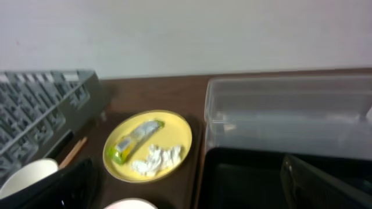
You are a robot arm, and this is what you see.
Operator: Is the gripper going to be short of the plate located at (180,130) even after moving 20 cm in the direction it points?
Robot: Yep
